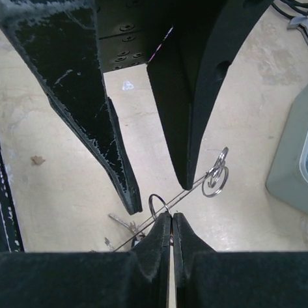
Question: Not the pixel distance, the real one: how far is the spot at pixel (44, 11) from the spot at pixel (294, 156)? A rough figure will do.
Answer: 33 cm.

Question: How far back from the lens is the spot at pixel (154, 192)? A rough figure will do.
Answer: 37 cm.

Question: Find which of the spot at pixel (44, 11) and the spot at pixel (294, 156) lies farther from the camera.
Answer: The spot at pixel (294, 156).

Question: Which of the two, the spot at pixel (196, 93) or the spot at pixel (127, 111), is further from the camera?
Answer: The spot at pixel (127, 111).

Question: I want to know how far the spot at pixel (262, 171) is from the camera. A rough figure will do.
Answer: 41 cm.

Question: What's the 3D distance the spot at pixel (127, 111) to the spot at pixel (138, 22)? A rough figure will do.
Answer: 30 cm.

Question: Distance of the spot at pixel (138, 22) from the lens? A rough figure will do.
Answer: 11 cm.

